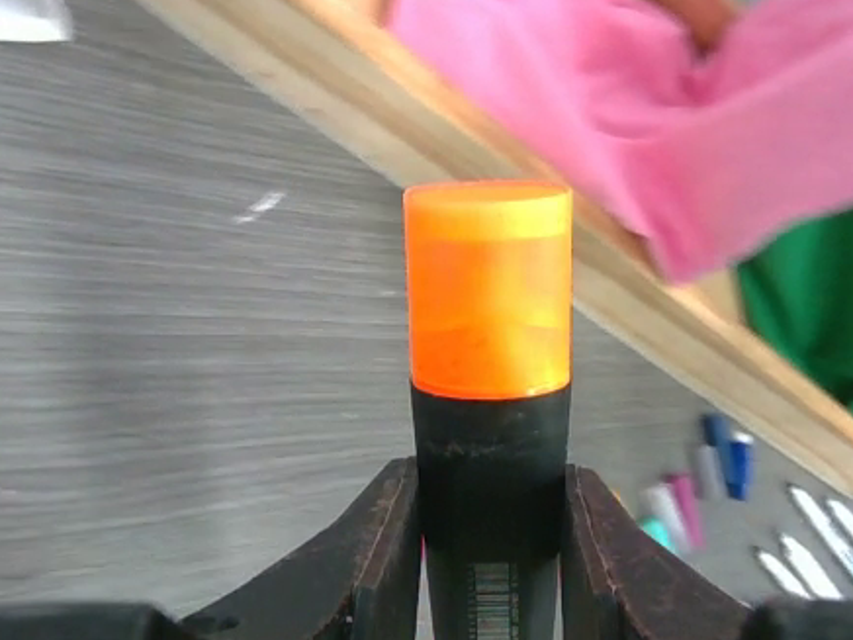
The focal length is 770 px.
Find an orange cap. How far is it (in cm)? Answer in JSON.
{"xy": [488, 243], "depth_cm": 11.3}
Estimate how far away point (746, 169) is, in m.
0.295
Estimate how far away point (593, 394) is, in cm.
40.1
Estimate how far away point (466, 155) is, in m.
0.314
